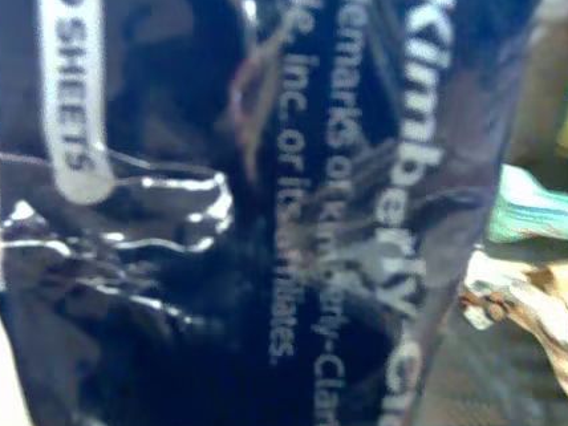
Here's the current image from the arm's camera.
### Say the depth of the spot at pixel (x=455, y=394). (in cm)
It's roughly 47.2 centimeters from the lens.

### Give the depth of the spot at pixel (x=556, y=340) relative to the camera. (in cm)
That's 43.8 centimeters.

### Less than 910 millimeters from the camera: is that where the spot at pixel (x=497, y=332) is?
yes

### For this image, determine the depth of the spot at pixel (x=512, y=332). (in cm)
46.2 centimeters or so.

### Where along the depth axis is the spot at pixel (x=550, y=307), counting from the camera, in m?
Depth: 0.453 meters.

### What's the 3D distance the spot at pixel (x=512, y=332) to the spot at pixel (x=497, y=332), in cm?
approx 1.4 centimeters

